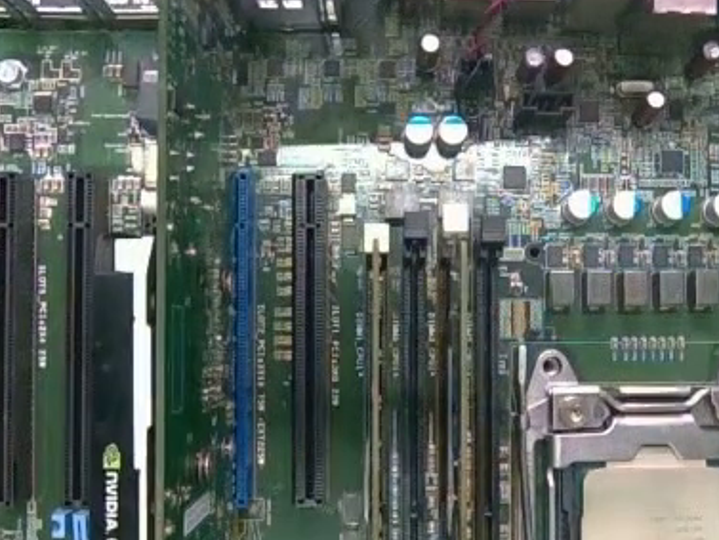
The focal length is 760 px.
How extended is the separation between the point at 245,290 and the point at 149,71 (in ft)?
0.223

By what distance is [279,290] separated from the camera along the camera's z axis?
21.5cm

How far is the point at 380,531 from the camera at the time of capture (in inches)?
7.92

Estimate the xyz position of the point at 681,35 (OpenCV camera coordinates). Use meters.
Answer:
(0.088, -0.064, 0.203)

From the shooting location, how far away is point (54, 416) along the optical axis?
0.214m

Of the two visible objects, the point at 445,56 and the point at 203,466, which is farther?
the point at 445,56

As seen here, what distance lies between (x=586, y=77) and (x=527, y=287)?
0.064m

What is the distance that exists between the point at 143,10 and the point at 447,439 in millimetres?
144

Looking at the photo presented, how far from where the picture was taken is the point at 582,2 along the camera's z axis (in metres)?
0.201

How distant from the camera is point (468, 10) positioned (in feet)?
0.693

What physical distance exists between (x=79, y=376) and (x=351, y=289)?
0.258 ft

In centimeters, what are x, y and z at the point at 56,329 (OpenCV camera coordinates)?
(-8.4, 1.7, 21.7)

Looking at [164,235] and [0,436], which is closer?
[164,235]

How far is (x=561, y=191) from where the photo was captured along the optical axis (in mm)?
214

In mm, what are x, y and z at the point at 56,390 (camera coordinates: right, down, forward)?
(-84, 33, 215)

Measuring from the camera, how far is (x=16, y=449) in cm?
21.0

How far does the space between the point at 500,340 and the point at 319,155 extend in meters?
0.073

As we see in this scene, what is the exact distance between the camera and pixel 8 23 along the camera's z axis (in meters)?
0.224

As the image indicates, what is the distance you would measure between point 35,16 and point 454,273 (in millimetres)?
135

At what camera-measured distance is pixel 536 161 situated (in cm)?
21.6

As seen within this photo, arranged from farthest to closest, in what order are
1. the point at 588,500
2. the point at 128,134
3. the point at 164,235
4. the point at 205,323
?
the point at 128,134, the point at 588,500, the point at 205,323, the point at 164,235

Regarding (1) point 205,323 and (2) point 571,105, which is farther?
(2) point 571,105

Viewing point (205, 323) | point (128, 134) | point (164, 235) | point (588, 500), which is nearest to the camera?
point (164, 235)
